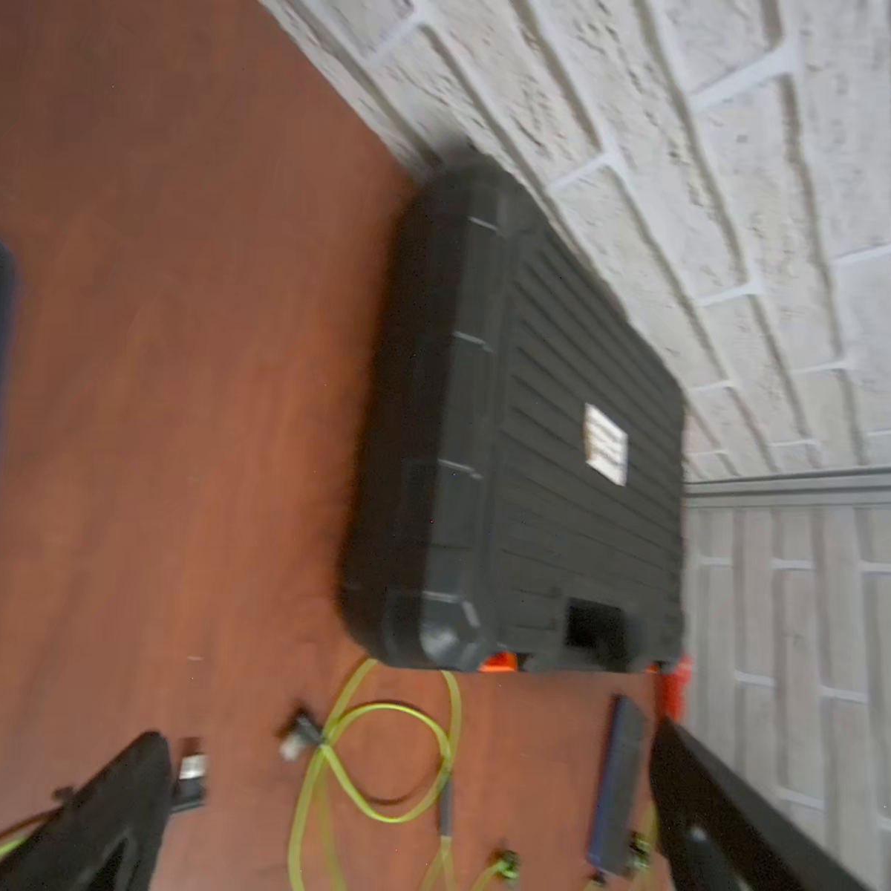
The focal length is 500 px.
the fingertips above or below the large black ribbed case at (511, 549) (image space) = below
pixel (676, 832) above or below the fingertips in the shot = below
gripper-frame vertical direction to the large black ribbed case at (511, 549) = down
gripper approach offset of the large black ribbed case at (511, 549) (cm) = 15.5
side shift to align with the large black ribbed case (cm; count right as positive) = 5.1
